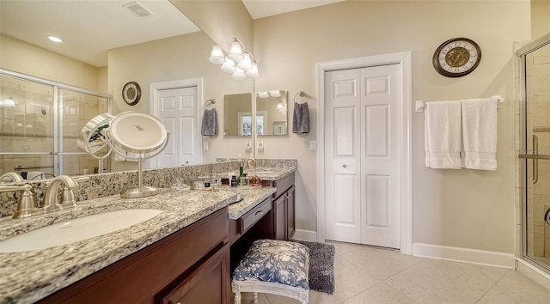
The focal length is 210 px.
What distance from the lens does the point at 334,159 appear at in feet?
8.13

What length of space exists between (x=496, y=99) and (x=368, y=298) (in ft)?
6.70

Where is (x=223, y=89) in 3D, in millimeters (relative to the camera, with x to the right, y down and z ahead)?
(-535, -641, 2133)

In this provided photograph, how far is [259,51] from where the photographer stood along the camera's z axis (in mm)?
2717

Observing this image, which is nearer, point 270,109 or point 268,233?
point 268,233

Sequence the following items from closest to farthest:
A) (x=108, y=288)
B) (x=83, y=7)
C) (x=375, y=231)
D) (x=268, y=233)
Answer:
(x=108, y=288), (x=83, y=7), (x=268, y=233), (x=375, y=231)

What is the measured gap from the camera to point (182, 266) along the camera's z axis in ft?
2.32

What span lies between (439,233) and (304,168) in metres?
1.49

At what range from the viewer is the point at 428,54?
2086mm

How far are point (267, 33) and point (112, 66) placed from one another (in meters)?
2.08

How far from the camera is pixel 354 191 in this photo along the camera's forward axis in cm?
241

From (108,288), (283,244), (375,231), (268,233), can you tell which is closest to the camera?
(108,288)

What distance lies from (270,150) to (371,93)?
1.35m

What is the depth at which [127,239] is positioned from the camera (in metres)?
0.52

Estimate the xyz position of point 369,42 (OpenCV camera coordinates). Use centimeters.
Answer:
(104, -120, 228)

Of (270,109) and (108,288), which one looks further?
(270,109)

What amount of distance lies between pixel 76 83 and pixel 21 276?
0.90 m

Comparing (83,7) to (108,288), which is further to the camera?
(83,7)

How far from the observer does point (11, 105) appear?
2.33 feet

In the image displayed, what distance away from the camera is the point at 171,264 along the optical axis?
2.17 feet

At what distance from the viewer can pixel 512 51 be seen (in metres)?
1.87

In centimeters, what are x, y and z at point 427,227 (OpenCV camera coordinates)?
(155, 76, 211)

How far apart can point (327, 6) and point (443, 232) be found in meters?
2.74
